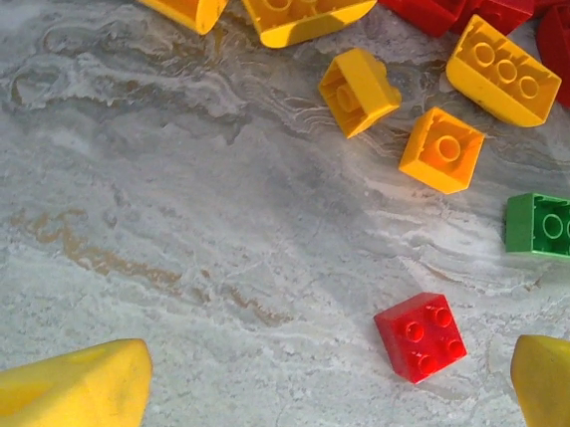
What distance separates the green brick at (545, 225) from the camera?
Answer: 21.4 centimetres
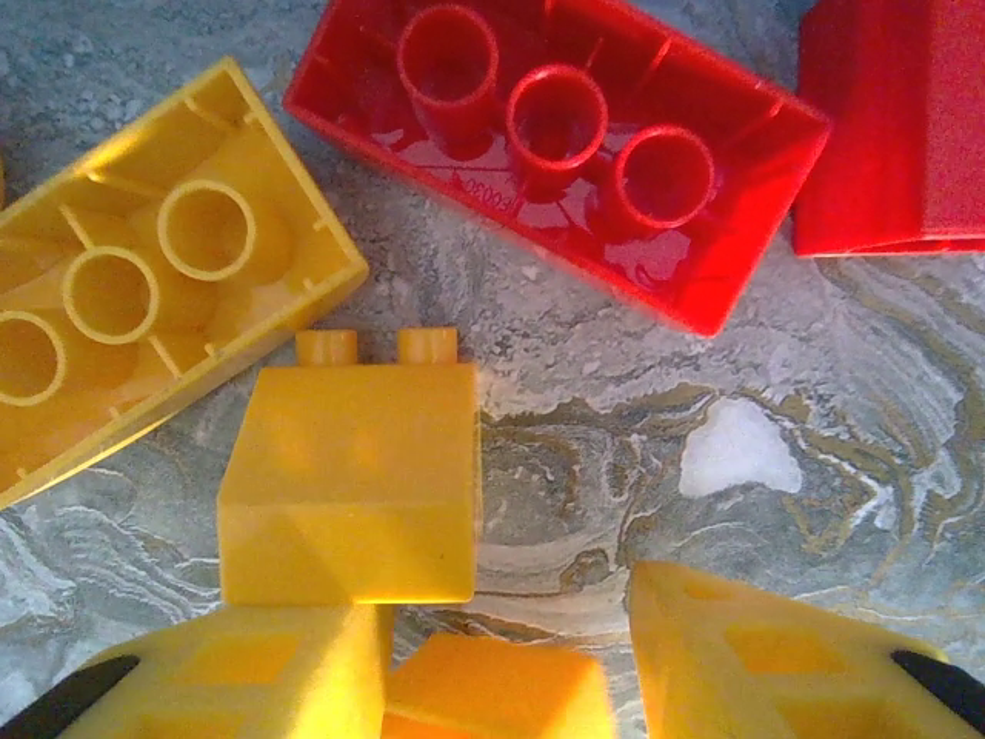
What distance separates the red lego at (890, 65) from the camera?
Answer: 7.4 centimetres
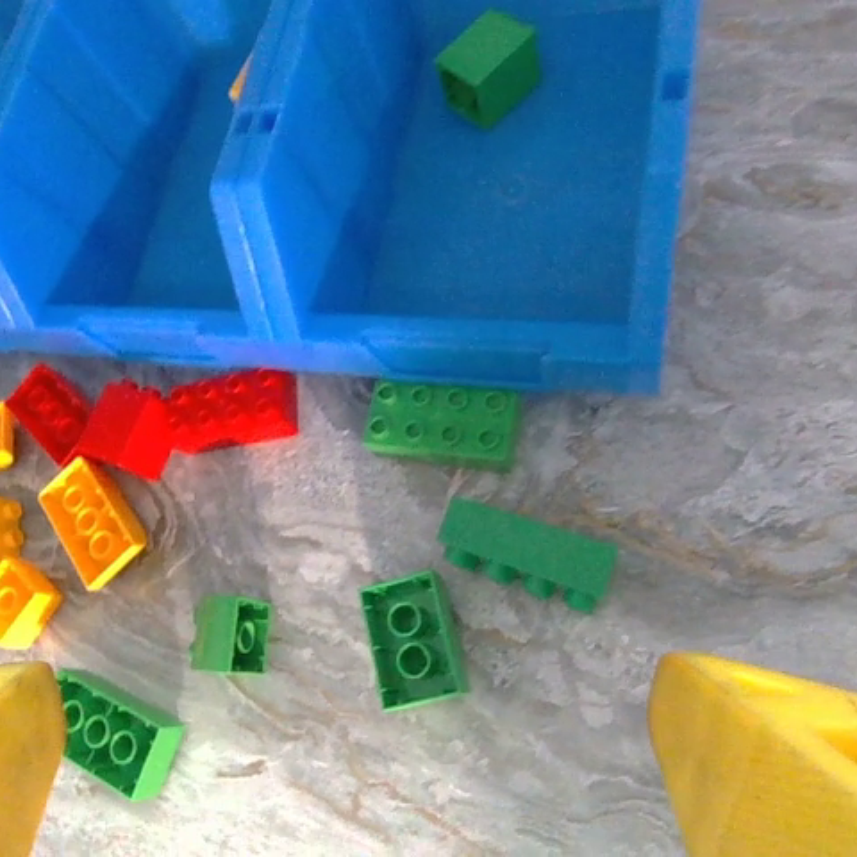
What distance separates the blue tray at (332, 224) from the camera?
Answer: 30.9 centimetres
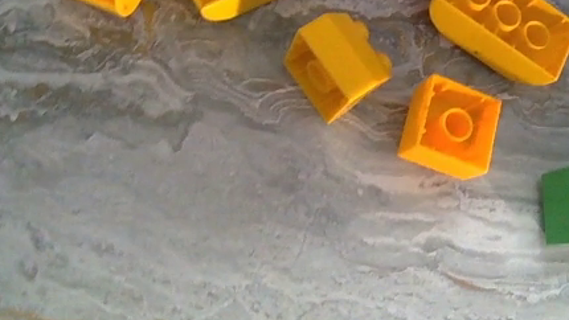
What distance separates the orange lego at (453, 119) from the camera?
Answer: 20.7 centimetres
